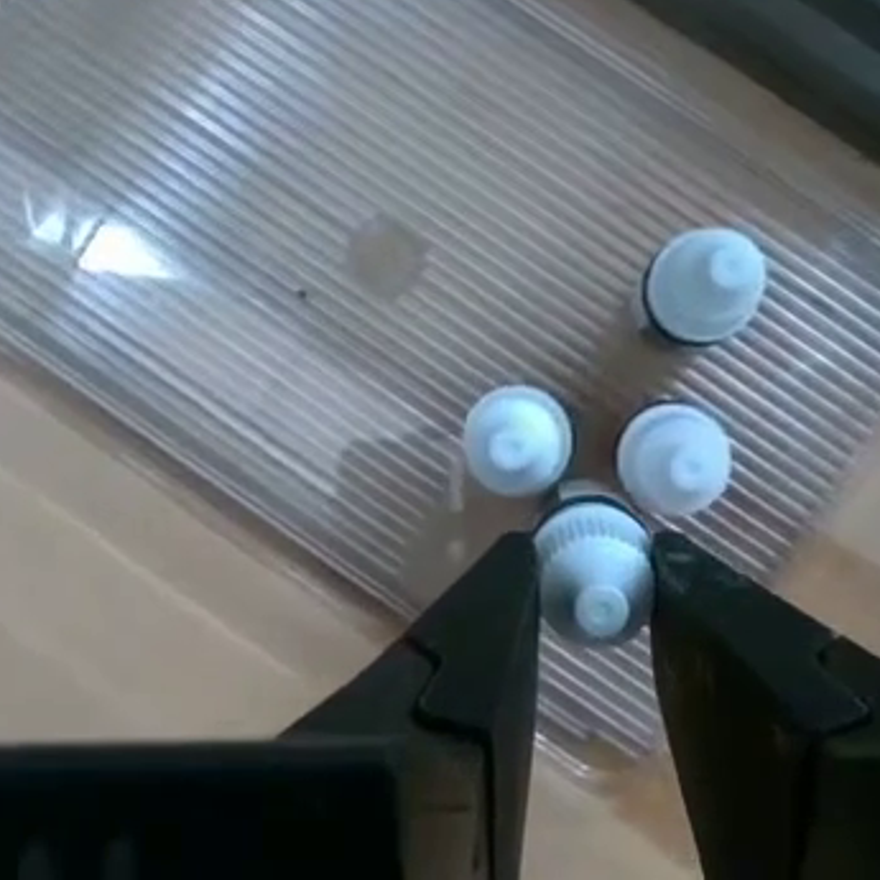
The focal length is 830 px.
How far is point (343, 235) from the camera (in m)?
0.168
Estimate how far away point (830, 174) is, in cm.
16.2
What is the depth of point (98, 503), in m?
0.174
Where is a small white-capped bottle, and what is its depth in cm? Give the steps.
Pixel: (674, 455)
Opposite edges: (618, 457), (730, 457)
Span in the image = 730 - 618 = 112 px
Physical span: about 1.9 cm
Distance = focal length * physical span / span in the image = 830 * 1.9 / 112 = 14.1 cm
